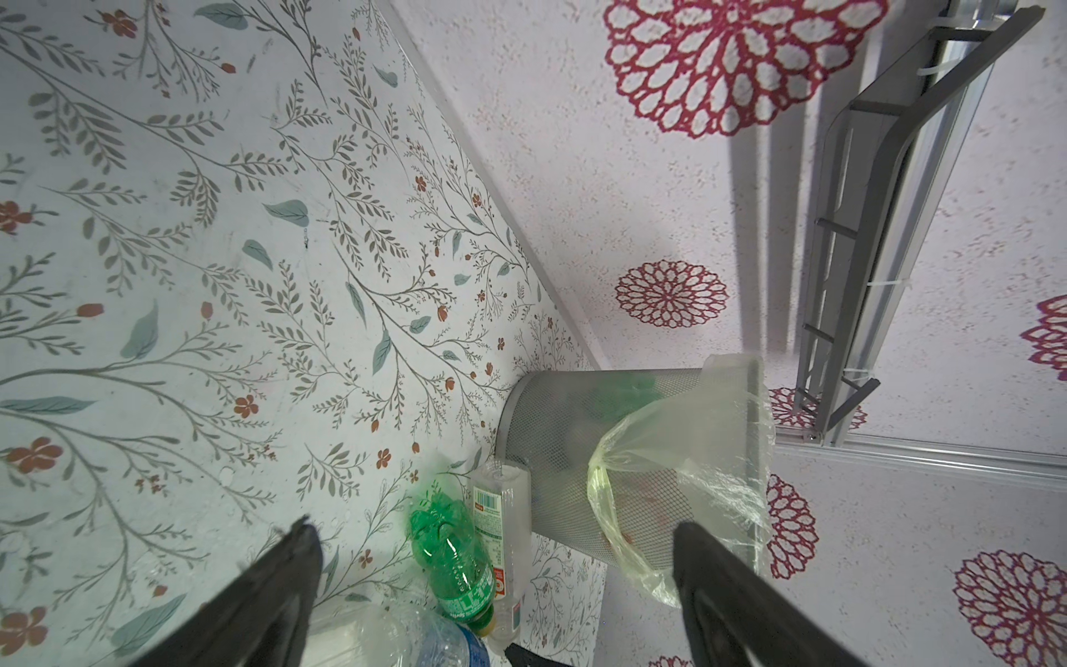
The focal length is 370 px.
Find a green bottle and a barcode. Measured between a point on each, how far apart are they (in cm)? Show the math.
Green bottle: pixel (450, 554), depth ≈ 34.7 cm
Barcode: pixel (483, 498), depth ≈ 41.1 cm
Gap in the image plane ≈ 3.5 cm
Depth gap = 41.1 − 34.7 = 6.4 cm
Straight-line distance = √(gap in the image plane² + depth gap²) = √(3.5² + 6.4²) = 7.3 cm
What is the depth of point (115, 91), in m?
0.204
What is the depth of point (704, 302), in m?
0.602
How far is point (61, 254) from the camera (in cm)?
18.7
